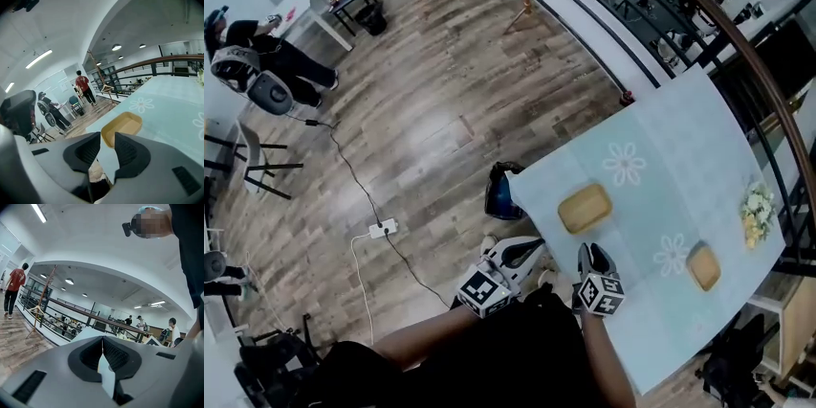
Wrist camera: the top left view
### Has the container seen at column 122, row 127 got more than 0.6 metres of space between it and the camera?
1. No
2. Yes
1

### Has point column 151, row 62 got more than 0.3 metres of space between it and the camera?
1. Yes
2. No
1

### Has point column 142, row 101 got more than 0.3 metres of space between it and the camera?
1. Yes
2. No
1

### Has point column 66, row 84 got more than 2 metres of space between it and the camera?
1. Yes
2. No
1

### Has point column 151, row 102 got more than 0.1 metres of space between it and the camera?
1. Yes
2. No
1

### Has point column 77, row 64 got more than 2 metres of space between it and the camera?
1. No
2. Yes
2

